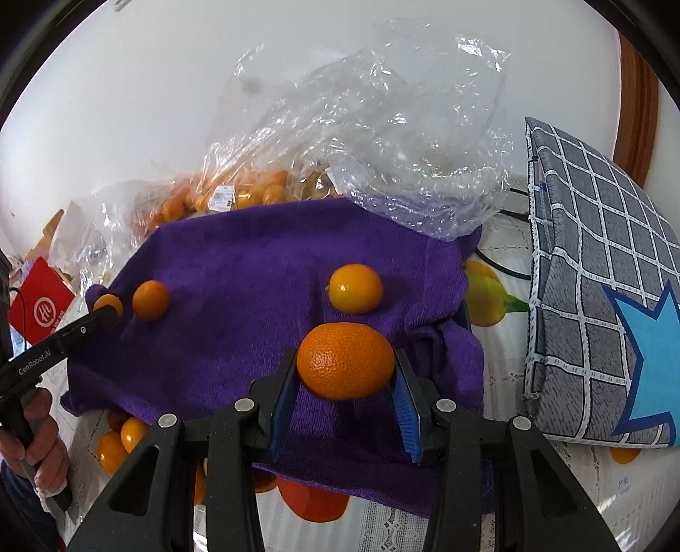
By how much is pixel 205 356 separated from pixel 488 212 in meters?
0.226

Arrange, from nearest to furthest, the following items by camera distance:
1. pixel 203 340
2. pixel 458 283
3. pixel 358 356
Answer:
pixel 358 356 → pixel 458 283 → pixel 203 340

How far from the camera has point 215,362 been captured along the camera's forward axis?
0.161m

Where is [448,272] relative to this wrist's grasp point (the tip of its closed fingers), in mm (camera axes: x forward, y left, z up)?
(17, -59, 46)

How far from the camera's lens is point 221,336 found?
0.177m

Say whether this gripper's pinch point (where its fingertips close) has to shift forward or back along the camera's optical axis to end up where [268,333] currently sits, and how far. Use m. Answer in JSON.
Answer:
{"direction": "forward", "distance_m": 0.043}

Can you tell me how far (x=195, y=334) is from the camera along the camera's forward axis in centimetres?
18.1

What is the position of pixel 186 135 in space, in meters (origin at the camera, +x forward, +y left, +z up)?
(0.340, 0.279, 0.270)

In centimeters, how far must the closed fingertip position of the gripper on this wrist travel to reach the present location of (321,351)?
3.4

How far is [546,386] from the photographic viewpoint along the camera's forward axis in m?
0.097

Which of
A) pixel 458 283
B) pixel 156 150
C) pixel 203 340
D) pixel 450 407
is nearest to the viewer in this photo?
pixel 450 407

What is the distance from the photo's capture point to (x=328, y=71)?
0.247 m

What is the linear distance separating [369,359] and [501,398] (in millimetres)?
91

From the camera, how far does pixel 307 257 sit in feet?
0.721

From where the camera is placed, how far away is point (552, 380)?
98 mm

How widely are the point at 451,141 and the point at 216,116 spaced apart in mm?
353

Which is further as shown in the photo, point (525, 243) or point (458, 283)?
point (525, 243)

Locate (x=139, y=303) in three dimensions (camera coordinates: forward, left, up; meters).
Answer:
(0.183, 0.185, -0.013)

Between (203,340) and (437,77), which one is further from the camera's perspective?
(437,77)

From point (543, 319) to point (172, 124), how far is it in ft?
1.851

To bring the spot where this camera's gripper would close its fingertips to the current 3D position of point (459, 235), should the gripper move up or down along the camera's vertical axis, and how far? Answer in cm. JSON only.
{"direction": "up", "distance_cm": 7.3}

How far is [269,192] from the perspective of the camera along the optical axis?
296 mm

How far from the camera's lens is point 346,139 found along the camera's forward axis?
0.238 m

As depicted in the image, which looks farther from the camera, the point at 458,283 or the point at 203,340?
the point at 203,340

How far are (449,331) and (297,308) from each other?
0.102m

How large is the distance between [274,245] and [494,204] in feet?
0.639

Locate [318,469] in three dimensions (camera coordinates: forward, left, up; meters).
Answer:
(0.083, 0.010, -0.069)
